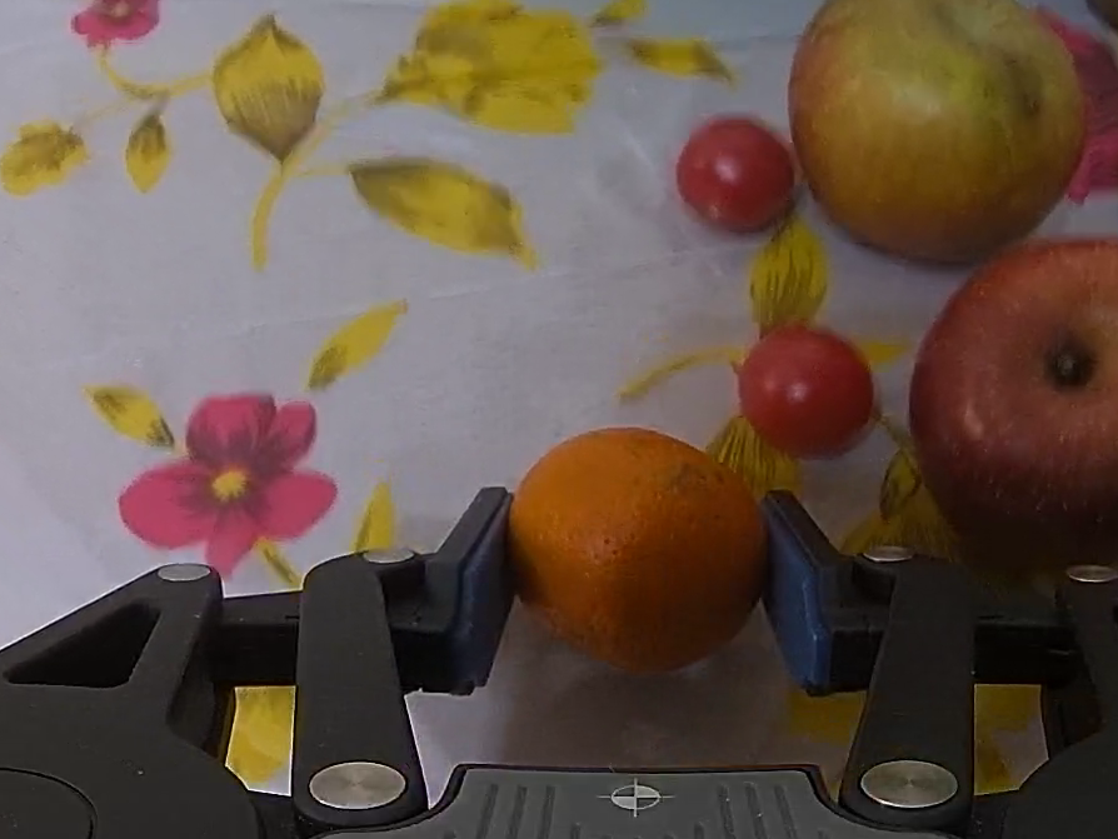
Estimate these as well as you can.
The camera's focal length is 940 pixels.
<question>To drag the orange at pixel (639, 543) across to the red apple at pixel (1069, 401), does it go up or down in the image? Answer in JSON.</question>
<answer>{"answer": "up"}</answer>
<question>in this photo, which way does the red apple have to slide to end up at the orange at pixel (639, 543): right or left? Answer in JSON.</question>
<answer>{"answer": "left"}</answer>
<question>Does the orange at pixel (639, 543) have a width above 6 centimeters? Answer in JSON.</question>
<answer>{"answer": false}</answer>
